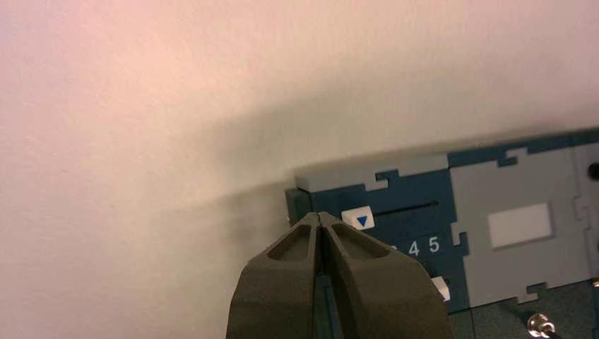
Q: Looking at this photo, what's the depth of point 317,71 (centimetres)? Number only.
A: 29
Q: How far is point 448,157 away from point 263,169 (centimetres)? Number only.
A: 15
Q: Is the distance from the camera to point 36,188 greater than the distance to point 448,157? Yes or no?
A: Yes
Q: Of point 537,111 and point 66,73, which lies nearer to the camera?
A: point 66,73
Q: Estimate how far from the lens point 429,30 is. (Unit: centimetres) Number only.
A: 30
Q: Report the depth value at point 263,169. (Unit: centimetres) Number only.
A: 28
